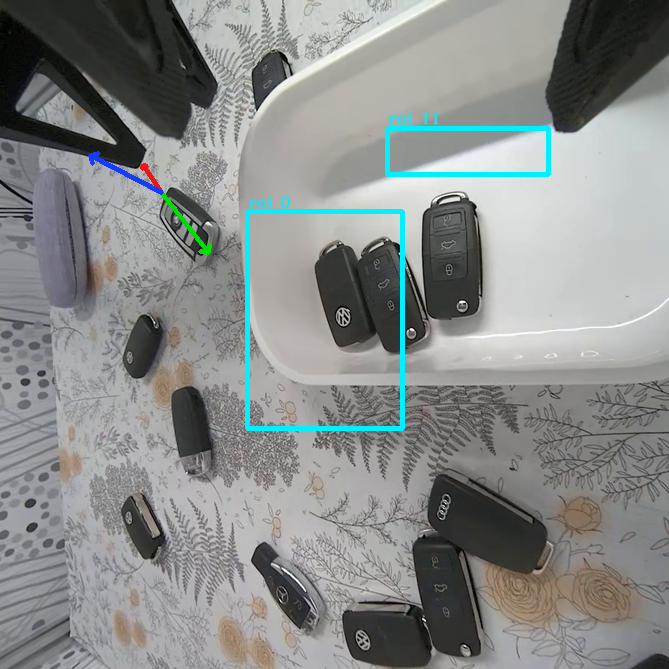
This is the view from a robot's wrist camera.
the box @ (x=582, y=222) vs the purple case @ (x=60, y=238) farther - The purple case.
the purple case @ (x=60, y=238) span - 0.164 meters.
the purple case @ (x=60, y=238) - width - 0.060 meters.
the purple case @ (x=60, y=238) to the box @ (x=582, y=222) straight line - 0.556 meters.
